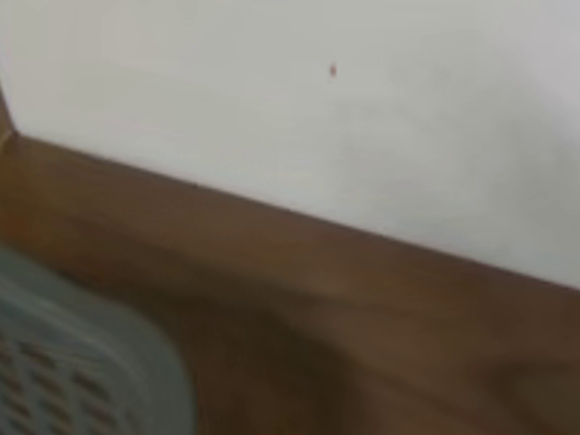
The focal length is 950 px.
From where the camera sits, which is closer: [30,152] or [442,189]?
[442,189]

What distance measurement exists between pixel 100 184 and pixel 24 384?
15.98 inches

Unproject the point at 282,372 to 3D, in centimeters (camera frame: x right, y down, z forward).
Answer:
(-0.6, 11.7, 73.8)

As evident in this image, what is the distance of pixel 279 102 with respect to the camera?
751 millimetres

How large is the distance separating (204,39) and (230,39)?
0.025 metres

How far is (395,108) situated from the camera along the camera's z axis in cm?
70.3

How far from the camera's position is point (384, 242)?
2.673ft

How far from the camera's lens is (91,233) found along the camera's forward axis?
847 mm

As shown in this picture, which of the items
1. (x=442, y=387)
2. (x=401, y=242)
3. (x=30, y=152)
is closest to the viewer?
(x=442, y=387)

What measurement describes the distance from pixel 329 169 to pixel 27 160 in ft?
1.040

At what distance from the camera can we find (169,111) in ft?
2.688

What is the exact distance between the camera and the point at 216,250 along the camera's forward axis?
0.824 m

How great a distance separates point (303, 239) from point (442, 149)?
0.166 meters

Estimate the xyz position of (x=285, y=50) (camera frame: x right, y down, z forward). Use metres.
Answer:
(-0.003, -0.127, 0.707)

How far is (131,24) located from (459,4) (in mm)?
282

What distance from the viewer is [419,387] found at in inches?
28.30

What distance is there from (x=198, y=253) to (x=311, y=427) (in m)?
0.195

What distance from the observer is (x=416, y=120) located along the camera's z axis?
70.3 centimetres

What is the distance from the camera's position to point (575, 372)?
2.351 ft

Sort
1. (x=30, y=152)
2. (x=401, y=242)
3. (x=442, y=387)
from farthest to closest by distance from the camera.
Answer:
(x=30, y=152) > (x=401, y=242) > (x=442, y=387)

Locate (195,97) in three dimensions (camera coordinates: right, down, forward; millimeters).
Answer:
(-79, -102, 788)

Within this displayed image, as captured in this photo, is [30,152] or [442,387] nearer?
[442,387]
